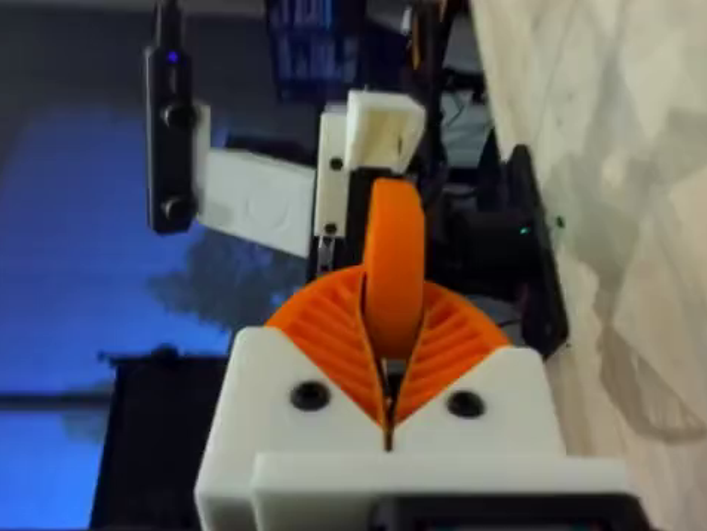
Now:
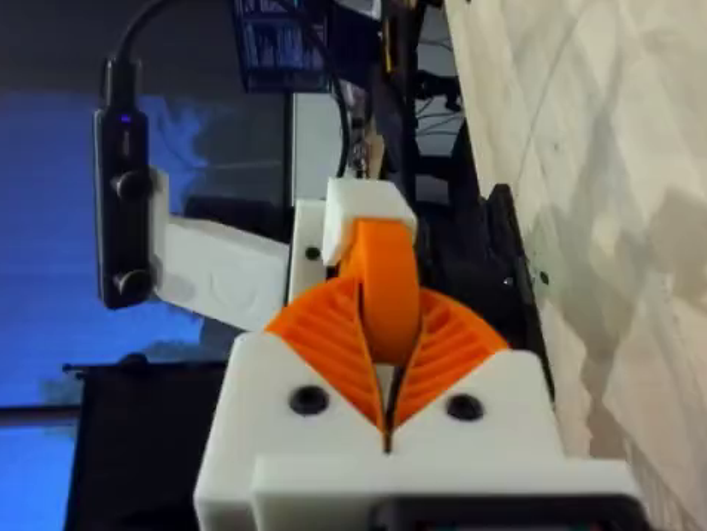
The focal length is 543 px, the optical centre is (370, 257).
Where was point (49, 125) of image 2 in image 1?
[92, 133]
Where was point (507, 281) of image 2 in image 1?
[524, 230]
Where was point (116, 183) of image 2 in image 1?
[164, 113]
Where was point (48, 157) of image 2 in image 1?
[90, 164]
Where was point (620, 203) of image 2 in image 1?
[627, 133]
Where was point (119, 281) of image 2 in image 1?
[165, 206]
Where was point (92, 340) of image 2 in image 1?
[124, 338]
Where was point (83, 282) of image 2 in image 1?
[118, 282]
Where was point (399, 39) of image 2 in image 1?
[427, 35]
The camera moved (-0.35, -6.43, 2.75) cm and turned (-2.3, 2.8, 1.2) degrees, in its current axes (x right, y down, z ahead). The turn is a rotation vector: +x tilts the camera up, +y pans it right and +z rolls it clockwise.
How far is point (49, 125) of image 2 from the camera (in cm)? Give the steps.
Same point in image 1: (92, 133)
Lens distortion: small
With the camera's turn undone = (92, 133) rotated by (2.3, -2.8, -1.2) degrees = (52, 113)
Disparity in y = 113 − 125 = -12 px
Pixels from centre = 113 − 257 = -144 px
Depth = (focal length × move down − pixels from centre × move ahead) / disparity = (543 × (-6.43) − (-144) × 2.75) / (-12) = (-3491.49 − (-396)) / (-12) = -3095.49 / (-12) = 258.0 cm
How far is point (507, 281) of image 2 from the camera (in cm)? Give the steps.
Same point in image 1: (524, 230)
Lens distortion: small
With the camera's turn undone = (524, 230) rotated by (2.3, -2.8, -1.2) degrees = (495, 206)
Disparity in y = 206 − 281 = -75 px
Pixels from centre = 206 − 257 = -51 px
Depth = (focal length × move down − pixels from centre × move ahead) / disparity = (543 × (-6.43) − (-51) × 2.75) / (-75) = (-3491.49 − (-140.25)) / (-75) = -3351.24 / (-75) = 44.7 cm
